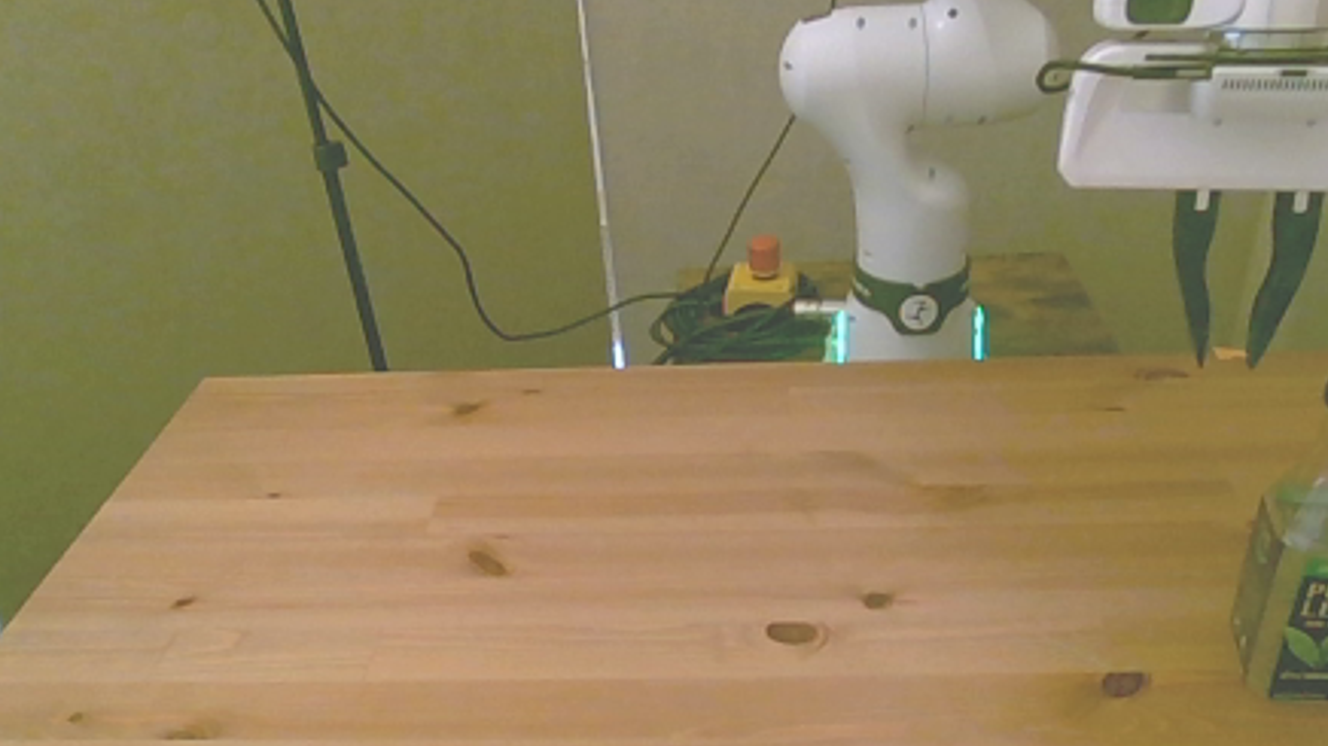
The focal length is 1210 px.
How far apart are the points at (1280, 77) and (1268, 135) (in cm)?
2.8
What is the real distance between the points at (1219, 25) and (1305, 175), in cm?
9.2
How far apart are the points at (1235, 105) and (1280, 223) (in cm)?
6.8
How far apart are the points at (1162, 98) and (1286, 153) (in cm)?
6.8
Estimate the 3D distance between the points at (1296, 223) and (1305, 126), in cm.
5.1
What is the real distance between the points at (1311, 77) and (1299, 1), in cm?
4.9
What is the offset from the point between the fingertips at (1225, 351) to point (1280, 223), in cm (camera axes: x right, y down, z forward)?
1.2, -6.3, -4.1
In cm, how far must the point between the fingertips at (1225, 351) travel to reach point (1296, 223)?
7.8
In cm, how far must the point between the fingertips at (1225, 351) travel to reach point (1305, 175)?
10.4
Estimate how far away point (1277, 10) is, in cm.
56.6
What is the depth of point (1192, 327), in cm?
65.9
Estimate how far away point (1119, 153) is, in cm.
62.8
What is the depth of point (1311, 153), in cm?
60.8
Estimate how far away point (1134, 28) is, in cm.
59.3
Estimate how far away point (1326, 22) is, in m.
0.57
